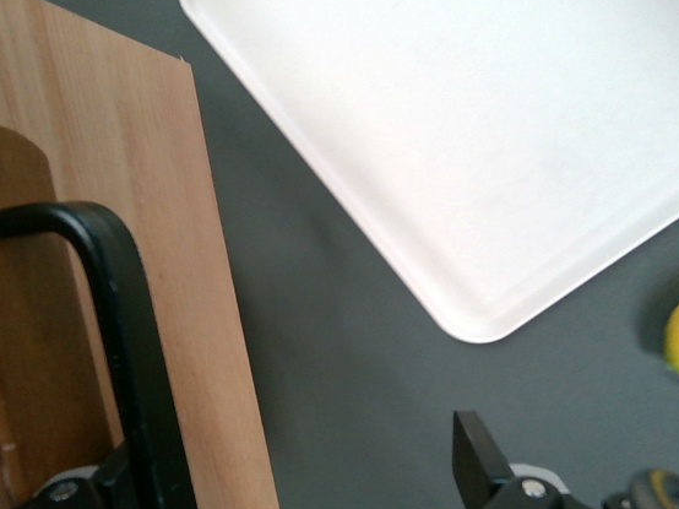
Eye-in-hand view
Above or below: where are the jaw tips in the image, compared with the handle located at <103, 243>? below
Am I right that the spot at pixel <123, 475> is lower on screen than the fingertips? yes
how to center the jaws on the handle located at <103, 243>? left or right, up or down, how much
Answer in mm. left: 47 millimeters; up: 61 millimeters
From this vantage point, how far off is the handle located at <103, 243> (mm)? 113 millimeters
